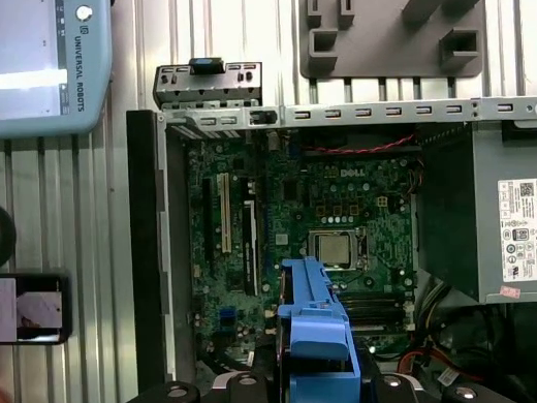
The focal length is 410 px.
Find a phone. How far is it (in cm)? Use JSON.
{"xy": [5, 309], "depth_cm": 45.6}
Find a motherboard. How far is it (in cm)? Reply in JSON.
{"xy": [272, 200], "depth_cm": 45.0}
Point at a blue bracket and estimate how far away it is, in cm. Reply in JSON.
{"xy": [324, 398], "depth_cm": 11.5}
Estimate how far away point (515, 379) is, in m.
0.421
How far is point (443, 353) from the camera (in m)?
0.413
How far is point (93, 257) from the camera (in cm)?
46.8
